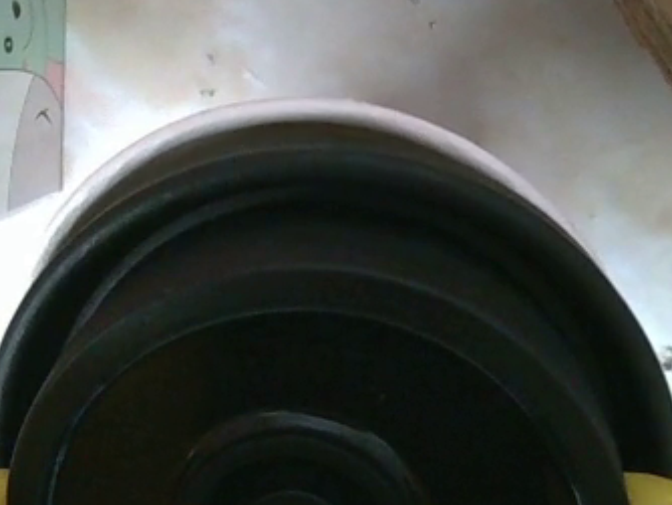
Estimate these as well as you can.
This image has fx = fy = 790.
Operator: How far from the camera would you say the spot at pixel (23, 23) is in m?
Robot: around 0.184m
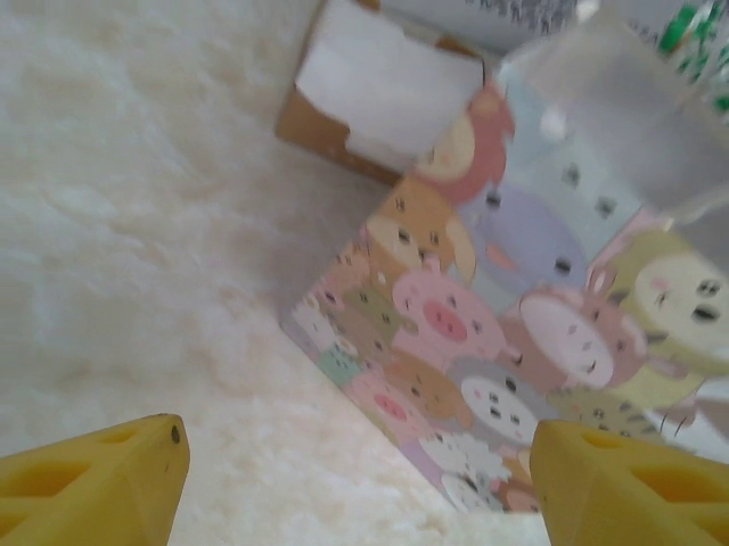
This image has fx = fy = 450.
Operator: How far from the camera would you say the spot at pixel (347, 225) is in m?
Robot: around 0.433m
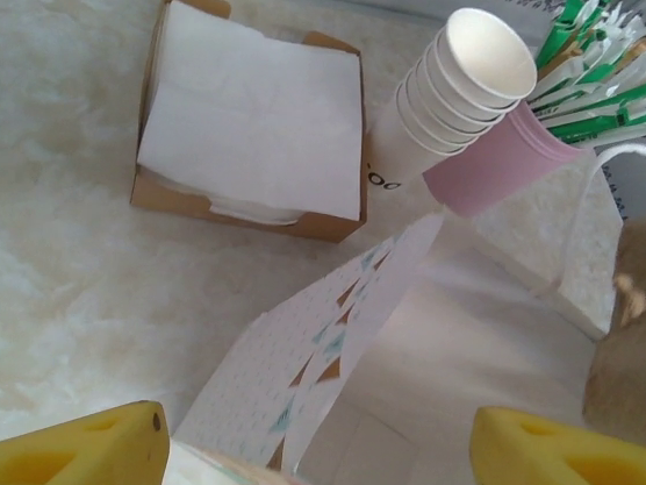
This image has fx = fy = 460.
Operator: How far from the camera would you say the spot at pixel (488, 454) is in m?
Robot: around 0.085m
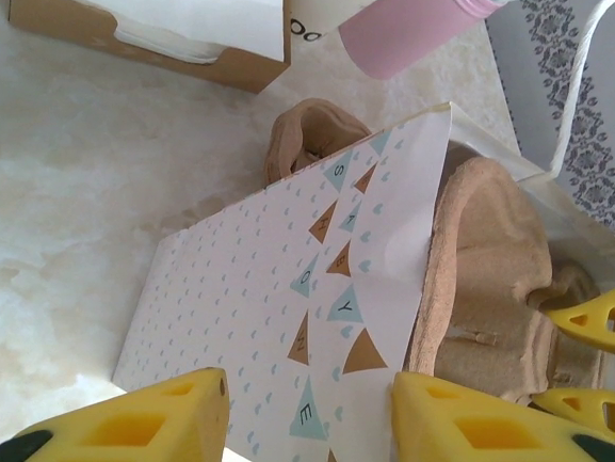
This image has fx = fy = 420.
Operator: How far from the camera would you say the spot at pixel (200, 99) is in m?
Robot: around 0.379m
